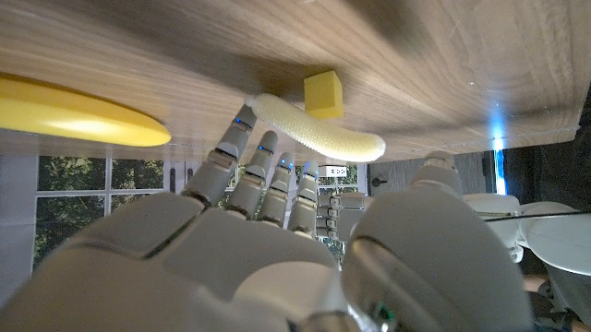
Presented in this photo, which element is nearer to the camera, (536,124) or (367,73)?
(367,73)

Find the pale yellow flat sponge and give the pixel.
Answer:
[318, 129]

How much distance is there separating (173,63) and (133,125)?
10.5cm

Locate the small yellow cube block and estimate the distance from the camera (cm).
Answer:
(324, 94), 15.1 cm

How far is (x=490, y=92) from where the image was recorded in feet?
0.686

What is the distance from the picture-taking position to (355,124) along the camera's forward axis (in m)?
0.302

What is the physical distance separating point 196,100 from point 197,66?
2.43 inches

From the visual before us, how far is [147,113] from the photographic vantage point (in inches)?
9.12

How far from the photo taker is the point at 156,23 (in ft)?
0.352

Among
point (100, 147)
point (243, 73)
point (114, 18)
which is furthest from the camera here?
point (100, 147)

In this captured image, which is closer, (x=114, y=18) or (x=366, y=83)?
(x=114, y=18)

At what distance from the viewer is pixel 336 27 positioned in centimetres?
11.5

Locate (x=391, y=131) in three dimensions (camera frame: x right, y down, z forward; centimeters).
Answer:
(15.9, -6.7, 35.3)

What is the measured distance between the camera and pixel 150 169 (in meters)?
0.589

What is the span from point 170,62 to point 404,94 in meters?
0.205

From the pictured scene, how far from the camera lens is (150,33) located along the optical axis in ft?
0.373

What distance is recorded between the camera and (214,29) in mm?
113

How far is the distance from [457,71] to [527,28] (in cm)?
4.7

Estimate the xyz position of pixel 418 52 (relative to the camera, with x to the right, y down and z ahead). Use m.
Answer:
(0.081, -0.076, 0.140)
